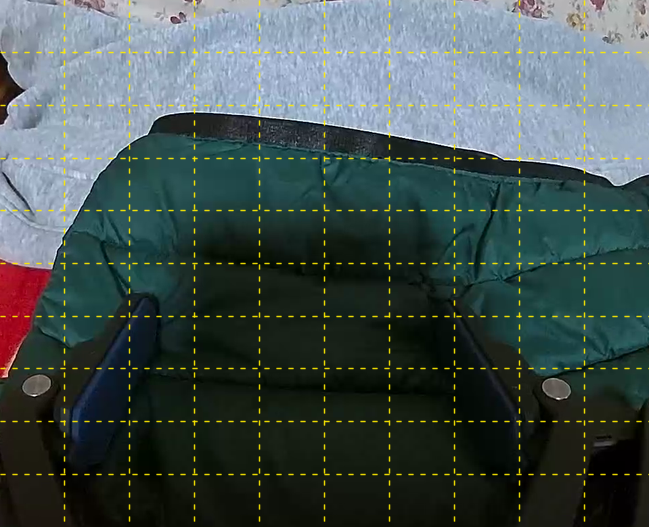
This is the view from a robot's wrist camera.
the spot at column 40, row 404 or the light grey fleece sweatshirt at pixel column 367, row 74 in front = spot at column 40, row 404
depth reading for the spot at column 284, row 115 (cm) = 25.4
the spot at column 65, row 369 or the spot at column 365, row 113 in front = spot at column 65, row 369
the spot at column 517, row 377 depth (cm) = 8.3
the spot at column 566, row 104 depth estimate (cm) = 28.9
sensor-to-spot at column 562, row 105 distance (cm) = 28.8
